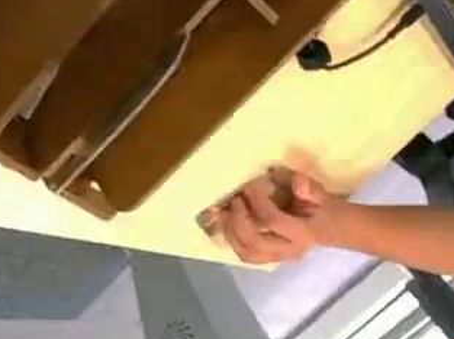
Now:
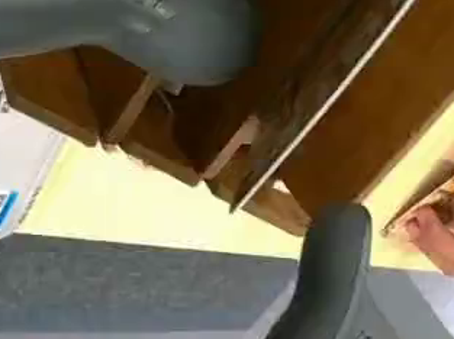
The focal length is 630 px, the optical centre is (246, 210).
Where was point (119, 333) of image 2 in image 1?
out of view
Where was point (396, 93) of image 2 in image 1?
[172, 133]
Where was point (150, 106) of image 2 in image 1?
[9, 125]
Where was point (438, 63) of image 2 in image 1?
[196, 118]
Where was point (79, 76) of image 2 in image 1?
out of view
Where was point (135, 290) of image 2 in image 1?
out of view
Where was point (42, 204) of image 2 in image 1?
out of view
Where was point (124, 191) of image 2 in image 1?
out of view
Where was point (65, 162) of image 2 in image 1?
out of view
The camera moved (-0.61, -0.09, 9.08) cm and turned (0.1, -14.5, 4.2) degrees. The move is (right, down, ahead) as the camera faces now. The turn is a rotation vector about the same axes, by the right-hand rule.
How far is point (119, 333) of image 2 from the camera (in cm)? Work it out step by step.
In image 1: out of view, so can't triangulate
Estimated depth ≈ 194.1 cm
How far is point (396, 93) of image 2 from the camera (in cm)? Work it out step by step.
In image 1: (172, 133)
Lens distortion: small
With the camera's turn undone = (172, 133) rotated by (-0.1, 14.5, -4.2) degrees = (327, 134)
Disparity in x = 327 - 396 = -69 px
Pixels from centre = 327 - 246 = 81 px
Depth = (focal length * move right - pixels from centre * move ahead) / disparity = (630 * (-0.61) - 81 * 9.08) / (-69) = (-384.3 - 735.48) / (-69) = -1119.78 / (-69) = 16.2 cm
